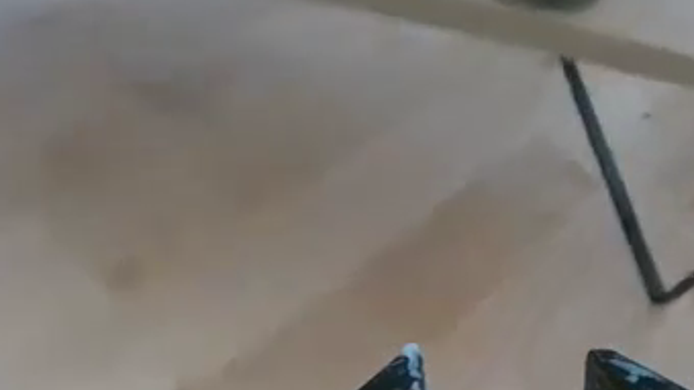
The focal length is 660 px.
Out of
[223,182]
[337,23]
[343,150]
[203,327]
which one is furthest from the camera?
[337,23]

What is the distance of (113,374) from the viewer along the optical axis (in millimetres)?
244

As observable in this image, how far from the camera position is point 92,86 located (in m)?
0.326

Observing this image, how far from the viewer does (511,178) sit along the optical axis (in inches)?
14.66

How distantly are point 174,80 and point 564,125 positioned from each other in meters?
0.236

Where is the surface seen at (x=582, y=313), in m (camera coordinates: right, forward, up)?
(0.121, 0.324, -0.060)

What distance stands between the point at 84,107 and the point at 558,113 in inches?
10.87

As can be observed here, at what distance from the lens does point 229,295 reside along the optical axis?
10.90 inches

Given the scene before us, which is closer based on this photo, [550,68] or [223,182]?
[223,182]

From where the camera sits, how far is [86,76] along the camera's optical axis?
1.078 ft

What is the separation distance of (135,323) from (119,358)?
0.015 meters

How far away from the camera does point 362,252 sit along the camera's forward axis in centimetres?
31.0

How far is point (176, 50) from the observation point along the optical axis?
1.172 feet

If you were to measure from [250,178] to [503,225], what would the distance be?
0.133m

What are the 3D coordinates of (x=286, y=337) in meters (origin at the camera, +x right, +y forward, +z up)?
(-0.024, 0.271, -0.058)

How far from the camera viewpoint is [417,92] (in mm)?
395

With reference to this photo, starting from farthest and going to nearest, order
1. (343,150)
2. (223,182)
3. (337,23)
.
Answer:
1. (337,23)
2. (343,150)
3. (223,182)

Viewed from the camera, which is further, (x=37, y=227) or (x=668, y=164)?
(x=668, y=164)

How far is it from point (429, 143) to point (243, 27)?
0.120m

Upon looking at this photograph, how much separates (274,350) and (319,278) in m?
0.041

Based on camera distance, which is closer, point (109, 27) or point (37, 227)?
point (37, 227)

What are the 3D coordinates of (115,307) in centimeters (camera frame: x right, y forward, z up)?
(-8.6, 26.1, -4.3)

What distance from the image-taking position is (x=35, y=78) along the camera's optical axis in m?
0.320
